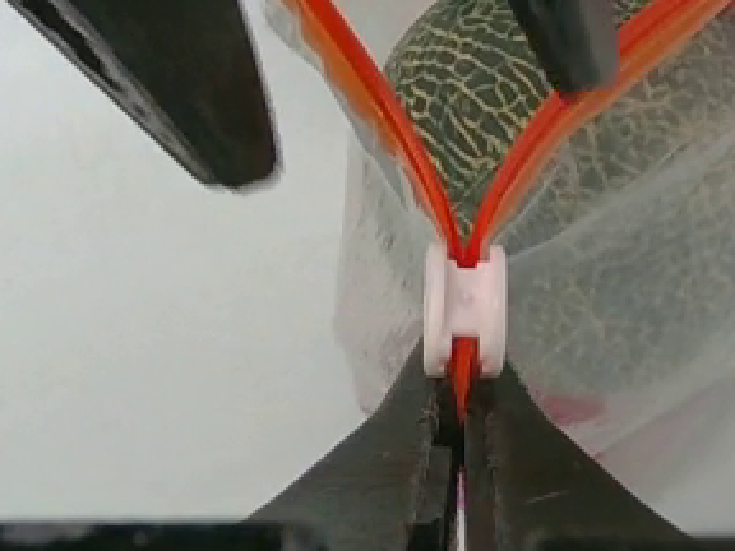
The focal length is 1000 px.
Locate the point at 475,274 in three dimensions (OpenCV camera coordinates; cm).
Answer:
(1.4, 0.0, 13.0)

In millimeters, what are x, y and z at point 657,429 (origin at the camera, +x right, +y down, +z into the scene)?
(107, 57, 361)

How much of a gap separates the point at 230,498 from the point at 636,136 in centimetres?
21.5

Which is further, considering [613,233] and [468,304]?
[613,233]

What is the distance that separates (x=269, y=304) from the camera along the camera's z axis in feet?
1.305

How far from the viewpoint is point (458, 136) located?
0.240m

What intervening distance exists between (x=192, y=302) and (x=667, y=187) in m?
0.218

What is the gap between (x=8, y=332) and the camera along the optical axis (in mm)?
412

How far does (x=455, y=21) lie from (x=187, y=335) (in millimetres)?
195

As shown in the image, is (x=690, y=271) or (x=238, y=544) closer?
(x=238, y=544)

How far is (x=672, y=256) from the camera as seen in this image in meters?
0.248

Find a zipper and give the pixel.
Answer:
(368, 110)

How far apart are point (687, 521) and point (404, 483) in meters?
0.289

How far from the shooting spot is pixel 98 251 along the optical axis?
0.416 m

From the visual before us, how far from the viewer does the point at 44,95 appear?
44.2cm

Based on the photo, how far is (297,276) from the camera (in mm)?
400

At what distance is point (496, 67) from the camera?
0.800 feet
